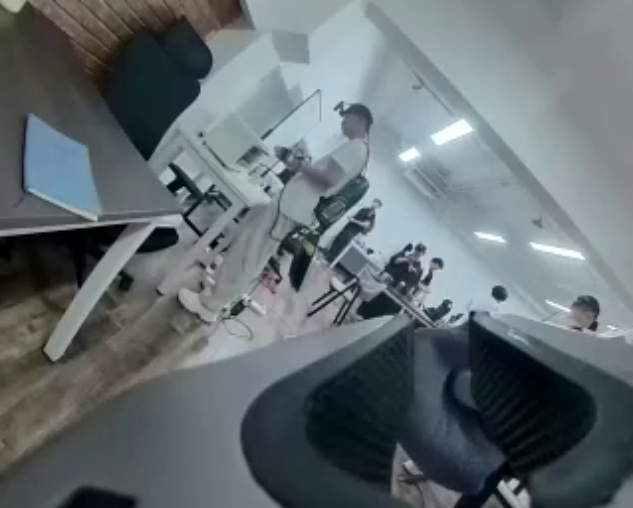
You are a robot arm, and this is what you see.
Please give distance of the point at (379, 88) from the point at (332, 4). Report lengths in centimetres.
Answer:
About 312.9 cm, straight-line.
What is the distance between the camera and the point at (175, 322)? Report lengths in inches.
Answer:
69.4 in.
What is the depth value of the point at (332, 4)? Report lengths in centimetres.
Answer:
Looks like 139.5 cm.
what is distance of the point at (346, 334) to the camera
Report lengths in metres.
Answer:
Looks like 0.106 m.
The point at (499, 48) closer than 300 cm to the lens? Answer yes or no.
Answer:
Yes
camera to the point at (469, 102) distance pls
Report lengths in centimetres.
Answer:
156.4 cm from the camera.
